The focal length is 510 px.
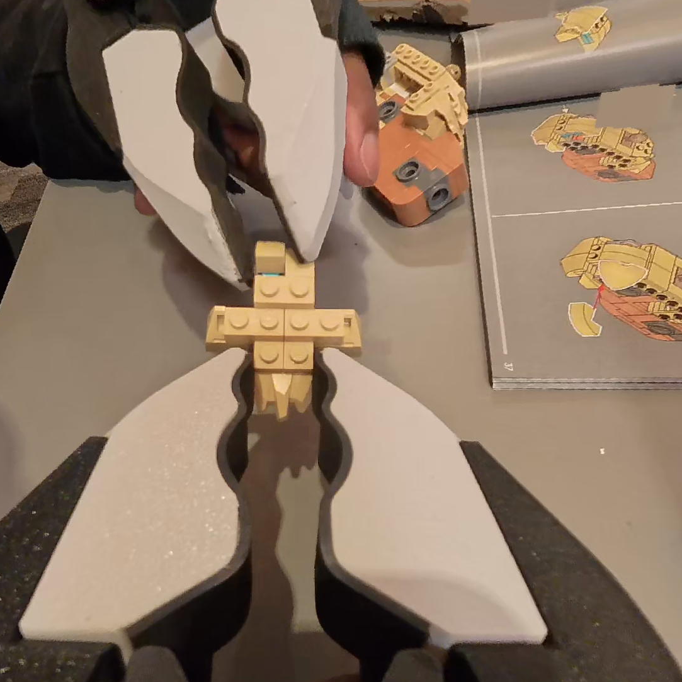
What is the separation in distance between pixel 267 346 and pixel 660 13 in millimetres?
275

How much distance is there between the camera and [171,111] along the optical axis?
0.149 meters

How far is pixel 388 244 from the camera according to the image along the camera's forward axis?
0.257m

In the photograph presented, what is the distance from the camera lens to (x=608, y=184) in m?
0.259

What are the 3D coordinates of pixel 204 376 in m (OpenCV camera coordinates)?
(-0.031, 0.008, 0.109)

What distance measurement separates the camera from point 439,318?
0.731 feet

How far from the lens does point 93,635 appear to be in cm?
5.6

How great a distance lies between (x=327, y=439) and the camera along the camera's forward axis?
0.102 meters

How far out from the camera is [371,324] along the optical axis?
22.5cm

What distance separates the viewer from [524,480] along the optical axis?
0.173m

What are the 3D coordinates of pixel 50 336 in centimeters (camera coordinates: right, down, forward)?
(-14.9, -0.2, 24.4)

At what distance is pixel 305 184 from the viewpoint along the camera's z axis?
0.446ft

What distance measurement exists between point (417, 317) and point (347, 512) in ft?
0.506

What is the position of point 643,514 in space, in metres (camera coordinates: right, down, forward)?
(0.092, 0.054, 0.163)
